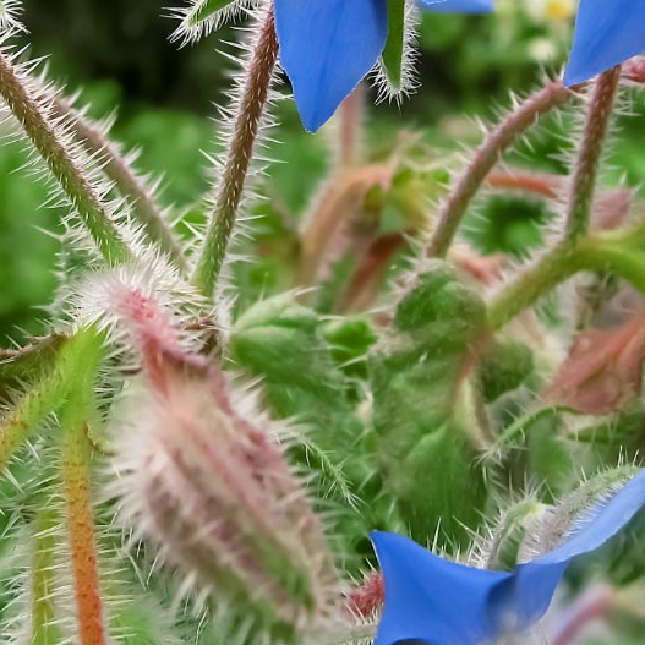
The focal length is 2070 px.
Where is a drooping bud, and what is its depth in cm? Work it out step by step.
Pixel: (213, 479)
Edges: (108, 280), (298, 627)
Apparent size = sqrt((298 - 108)^2 + (627 - 280)^2) = 396 px
True size ≈ 1.6 cm
Distance from the camera = focal length * true size / apparent size = 2070 * 1.6 / 396 = 8.4 cm
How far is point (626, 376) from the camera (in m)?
0.116
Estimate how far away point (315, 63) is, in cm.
9.8
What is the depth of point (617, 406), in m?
0.115
